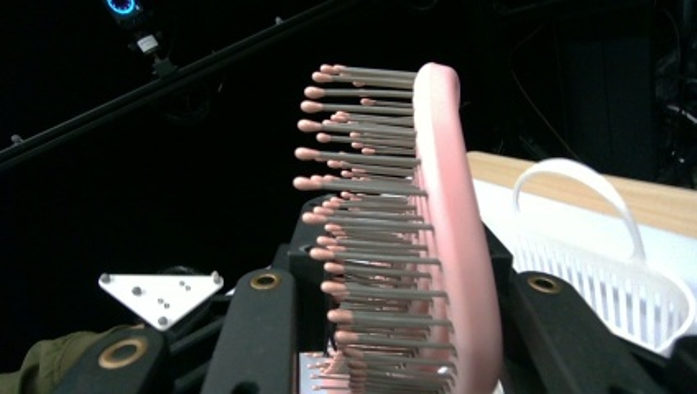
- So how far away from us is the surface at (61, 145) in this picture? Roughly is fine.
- Approx. 84 cm
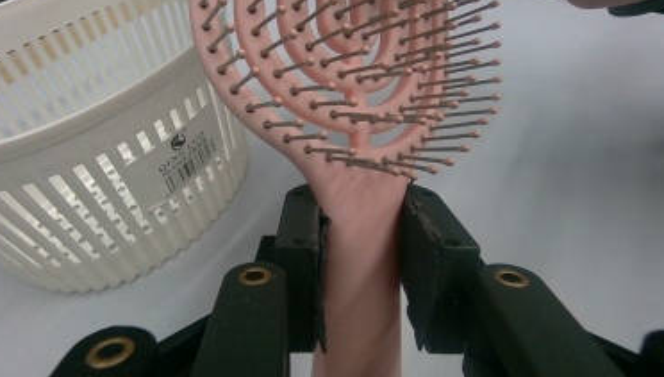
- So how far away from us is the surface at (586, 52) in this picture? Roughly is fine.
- Approx. 34 cm
